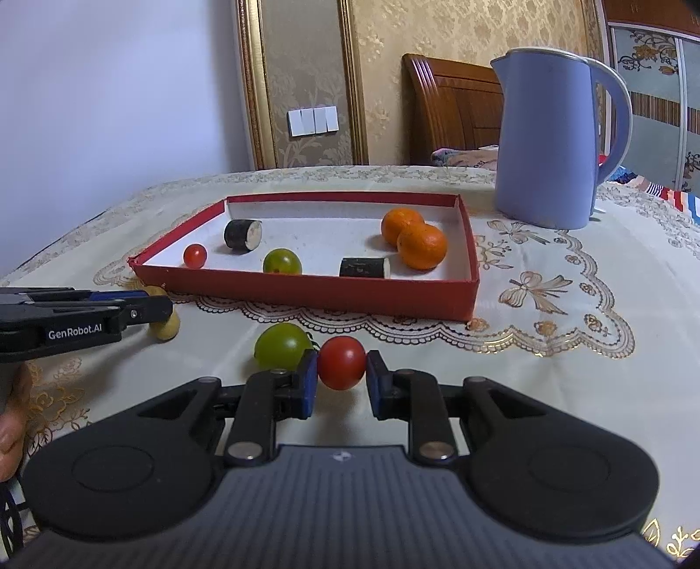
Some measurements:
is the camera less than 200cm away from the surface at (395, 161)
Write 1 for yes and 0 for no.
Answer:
1
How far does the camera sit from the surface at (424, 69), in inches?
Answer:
42
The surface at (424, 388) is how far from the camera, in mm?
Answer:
86
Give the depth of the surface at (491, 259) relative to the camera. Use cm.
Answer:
29
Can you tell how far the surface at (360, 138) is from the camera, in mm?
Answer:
1106
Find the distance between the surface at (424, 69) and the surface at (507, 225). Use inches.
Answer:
41
